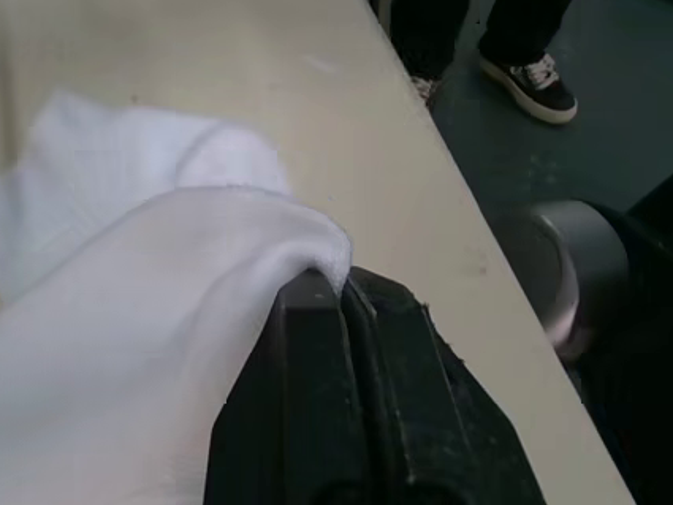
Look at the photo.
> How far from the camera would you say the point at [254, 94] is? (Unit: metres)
0.221
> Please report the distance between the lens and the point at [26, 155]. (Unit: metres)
0.189
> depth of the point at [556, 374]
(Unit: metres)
0.170
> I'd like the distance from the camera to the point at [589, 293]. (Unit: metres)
0.337
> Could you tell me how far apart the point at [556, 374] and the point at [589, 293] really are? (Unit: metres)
0.183
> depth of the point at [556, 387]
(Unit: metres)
0.168
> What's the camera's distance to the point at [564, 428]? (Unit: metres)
0.161
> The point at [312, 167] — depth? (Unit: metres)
0.203
